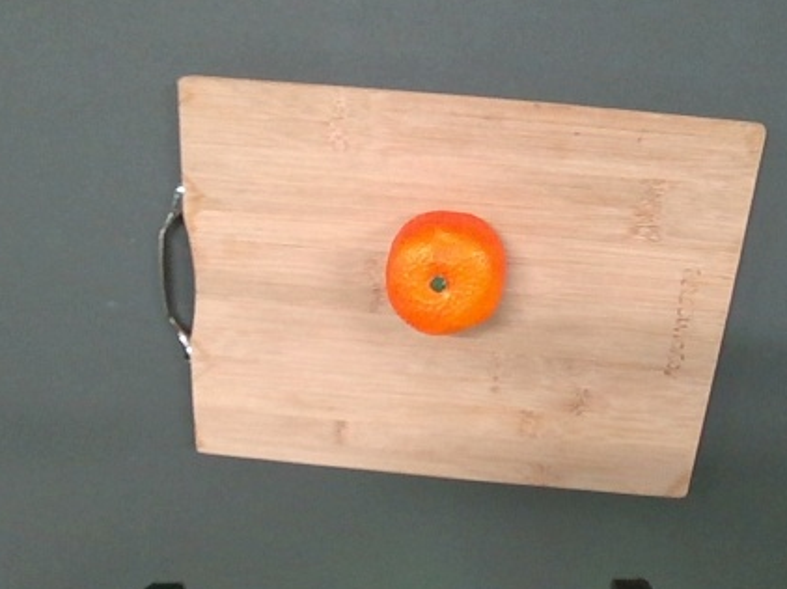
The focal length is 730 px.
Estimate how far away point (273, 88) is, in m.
0.404
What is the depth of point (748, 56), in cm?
39.8
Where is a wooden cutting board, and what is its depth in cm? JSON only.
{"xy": [618, 207], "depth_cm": 41.6}
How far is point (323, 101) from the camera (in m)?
0.404
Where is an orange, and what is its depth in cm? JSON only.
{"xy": [444, 273], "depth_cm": 37.8}
